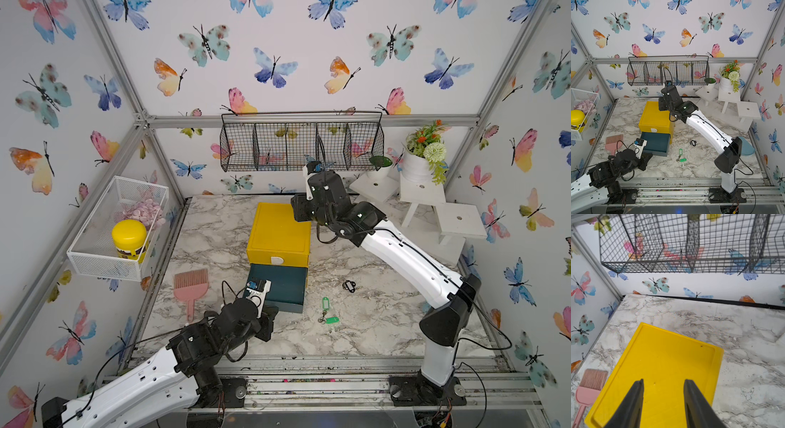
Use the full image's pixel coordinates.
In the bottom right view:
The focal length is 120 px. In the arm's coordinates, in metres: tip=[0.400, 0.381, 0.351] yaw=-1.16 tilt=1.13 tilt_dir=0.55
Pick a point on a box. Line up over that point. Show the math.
Box: pixel (665, 354)
Going straight down, the gripper lands at: (692, 409)
Gap right in the picture ≈ -0.023 m
Gap up in the picture ≈ 0.071 m
Picture right, in the arm's axes = (cos(yaw), sin(yaw)) = (cos(-1.16), sin(-1.16)) = (0.399, -0.917)
Picture up, in the arm's axes = (-sin(yaw), cos(yaw)) = (0.917, 0.399)
Move = gap right · picture right + gap up · picture up = -0.023 · (0.399, -0.917) + 0.071 · (0.917, 0.399) = (0.056, 0.049) m
Goal = tip + move = (0.400, 0.381) + (0.056, 0.049) = (0.456, 0.430) m
Distance to move = √(0.056² + 0.049²) = 0.074 m
Lined up to begin with (within 0.02 m)? 0.074 ≥ 0.02, so no
